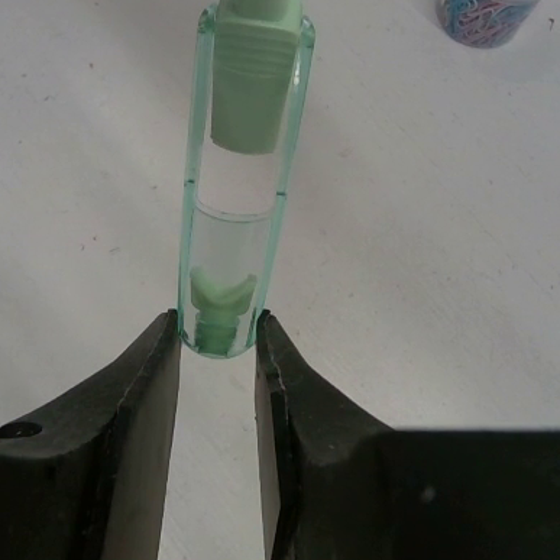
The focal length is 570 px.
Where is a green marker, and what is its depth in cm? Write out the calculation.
Pixel: (256, 36)
Endpoints: (190, 127), (298, 138)
Apparent span = sqrt((298 - 190)^2 + (138 - 127)^2) = 109 px
True span ≈ 2.6 cm
Depth = focal length * true span / apparent span = 570 * 2.6 / 109 = 13.6 cm
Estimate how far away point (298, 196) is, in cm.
34.2
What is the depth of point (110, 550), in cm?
7.2
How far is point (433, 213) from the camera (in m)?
0.342
